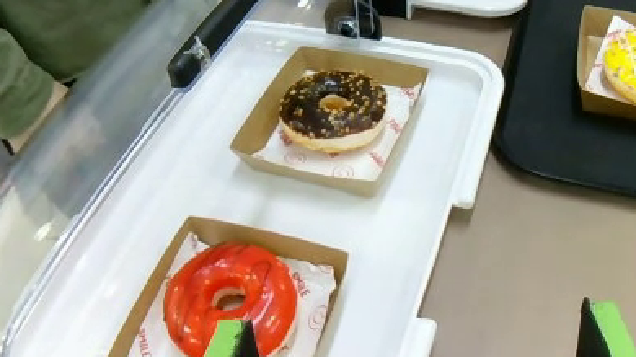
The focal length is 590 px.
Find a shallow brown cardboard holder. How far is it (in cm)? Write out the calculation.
Position in the image: (260, 127)
Endpoints: (260, 99), (407, 135)
Size in the image = √((407 − 260)² + (135 − 99)²) = 151 px
True size ≈ 13.5 cm
Depth = focal length × true size ÷ size in the image = 590 × 13.5 ÷ 151 = 52.7 cm
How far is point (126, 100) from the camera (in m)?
0.296
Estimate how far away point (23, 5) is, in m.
0.568
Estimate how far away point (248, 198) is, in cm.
47.5
